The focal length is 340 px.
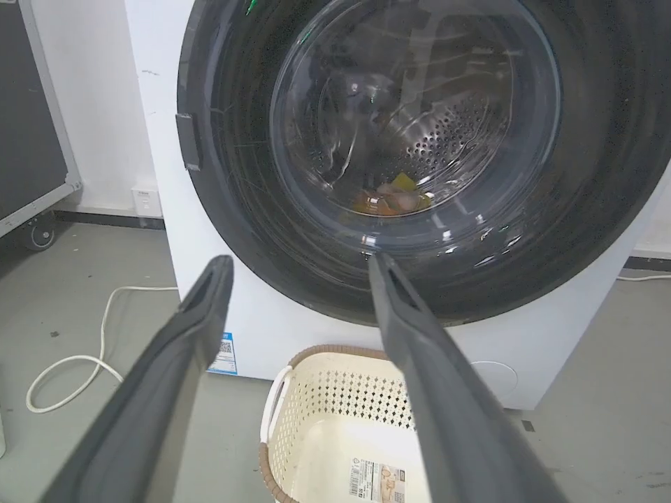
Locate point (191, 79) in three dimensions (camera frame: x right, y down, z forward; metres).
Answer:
(-0.151, -0.180, 0.338)

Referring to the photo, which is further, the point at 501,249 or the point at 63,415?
the point at 63,415

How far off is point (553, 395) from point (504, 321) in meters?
0.306

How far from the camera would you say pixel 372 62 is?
14.79 inches

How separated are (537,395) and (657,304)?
0.626 m

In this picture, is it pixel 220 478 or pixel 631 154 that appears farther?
pixel 220 478

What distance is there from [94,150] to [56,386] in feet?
2.403

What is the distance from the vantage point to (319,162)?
44.1 centimetres

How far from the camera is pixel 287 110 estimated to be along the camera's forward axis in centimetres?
39.5

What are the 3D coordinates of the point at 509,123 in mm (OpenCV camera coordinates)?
(198, -147, 399)

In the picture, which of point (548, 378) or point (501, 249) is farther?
point (548, 378)

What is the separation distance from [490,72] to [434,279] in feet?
0.804

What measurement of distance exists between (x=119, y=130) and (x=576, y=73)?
43.34 inches

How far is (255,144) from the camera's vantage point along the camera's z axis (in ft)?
1.288

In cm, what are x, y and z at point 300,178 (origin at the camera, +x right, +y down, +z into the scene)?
(-4.5, -9.5, 44.1)

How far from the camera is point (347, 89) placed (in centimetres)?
39.3

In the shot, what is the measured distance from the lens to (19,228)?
934 millimetres

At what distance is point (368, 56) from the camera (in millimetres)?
371

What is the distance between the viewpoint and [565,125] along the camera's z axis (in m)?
0.356

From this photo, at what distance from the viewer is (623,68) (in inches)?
12.45

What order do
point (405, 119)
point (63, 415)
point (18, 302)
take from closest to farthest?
point (405, 119), point (63, 415), point (18, 302)

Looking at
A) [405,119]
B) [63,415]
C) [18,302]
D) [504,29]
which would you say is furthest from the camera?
[18,302]

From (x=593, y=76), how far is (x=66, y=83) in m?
1.206
